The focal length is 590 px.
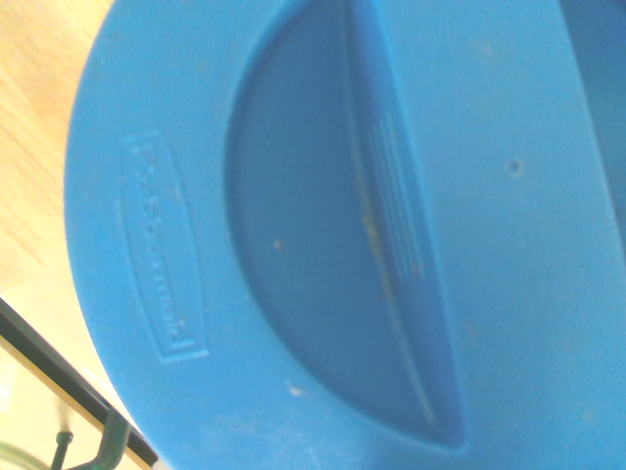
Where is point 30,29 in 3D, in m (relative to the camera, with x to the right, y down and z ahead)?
(-0.162, -0.119, 0.343)

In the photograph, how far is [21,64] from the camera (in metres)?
0.35

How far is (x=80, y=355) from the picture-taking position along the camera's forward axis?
0.46m

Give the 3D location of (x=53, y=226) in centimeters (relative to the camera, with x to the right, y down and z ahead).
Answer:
(-17.7, -0.7, 40.8)

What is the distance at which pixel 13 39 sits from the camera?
0.34m

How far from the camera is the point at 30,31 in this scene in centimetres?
34.4

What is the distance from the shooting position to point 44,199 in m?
0.40

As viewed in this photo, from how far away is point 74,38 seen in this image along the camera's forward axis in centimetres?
34.8

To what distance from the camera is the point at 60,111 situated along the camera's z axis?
369 mm

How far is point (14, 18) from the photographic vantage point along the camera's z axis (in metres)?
0.34

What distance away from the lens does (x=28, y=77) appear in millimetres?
357

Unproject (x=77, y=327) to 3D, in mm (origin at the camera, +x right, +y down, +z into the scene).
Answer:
(-175, 68, 447)
